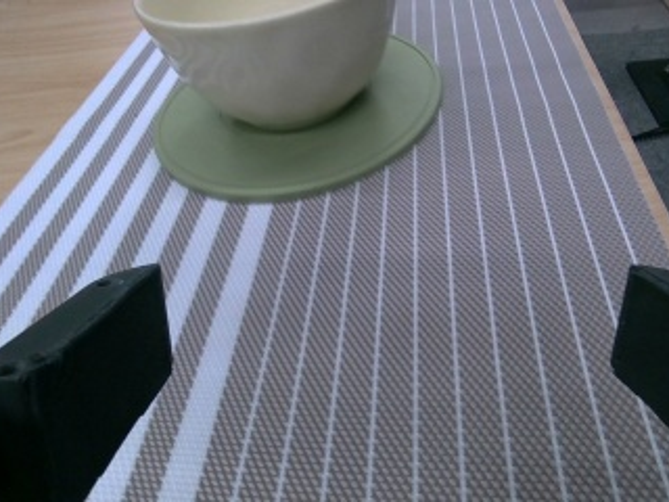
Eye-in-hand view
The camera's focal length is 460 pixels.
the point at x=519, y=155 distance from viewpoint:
8 in.
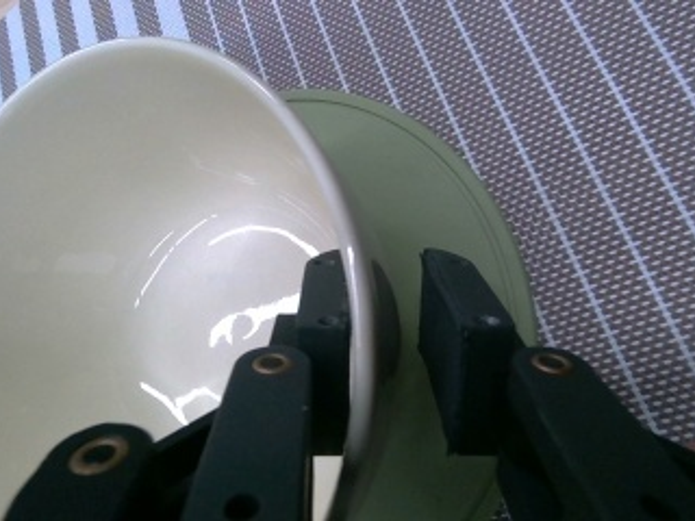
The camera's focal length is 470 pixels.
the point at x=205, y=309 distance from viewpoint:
6 in.
